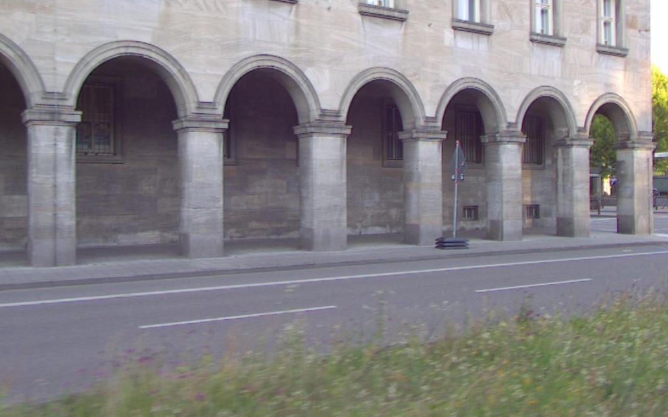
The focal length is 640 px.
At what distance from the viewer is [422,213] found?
19.7 metres

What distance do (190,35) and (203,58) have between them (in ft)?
2.03

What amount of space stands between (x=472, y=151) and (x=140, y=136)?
13.7m

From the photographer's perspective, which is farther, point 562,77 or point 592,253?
point 562,77

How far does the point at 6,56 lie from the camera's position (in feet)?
42.1

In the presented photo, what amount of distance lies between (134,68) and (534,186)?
17.8m

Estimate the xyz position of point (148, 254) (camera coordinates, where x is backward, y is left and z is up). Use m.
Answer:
(-14.49, 4.32, -1.05)

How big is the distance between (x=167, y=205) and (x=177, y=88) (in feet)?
14.6

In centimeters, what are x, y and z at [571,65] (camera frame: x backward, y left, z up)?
(-2375, -838, 491)

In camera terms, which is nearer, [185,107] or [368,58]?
[185,107]

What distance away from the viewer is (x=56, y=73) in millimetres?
13235

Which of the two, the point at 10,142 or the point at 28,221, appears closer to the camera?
the point at 28,221

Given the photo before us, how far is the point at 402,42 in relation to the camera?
19.0m

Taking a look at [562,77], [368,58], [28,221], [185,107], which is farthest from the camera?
[562,77]

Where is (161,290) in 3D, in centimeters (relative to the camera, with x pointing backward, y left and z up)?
(-1040, 288, -132)

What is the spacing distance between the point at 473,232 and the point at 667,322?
51.7ft

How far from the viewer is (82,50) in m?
13.6

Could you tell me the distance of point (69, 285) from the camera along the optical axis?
429 inches

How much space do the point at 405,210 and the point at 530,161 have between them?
10.2 meters

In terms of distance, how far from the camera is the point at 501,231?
21.8m

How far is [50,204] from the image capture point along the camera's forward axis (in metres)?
13.3

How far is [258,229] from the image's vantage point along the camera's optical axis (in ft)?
66.5

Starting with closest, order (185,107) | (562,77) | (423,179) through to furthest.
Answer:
(185,107) < (423,179) < (562,77)
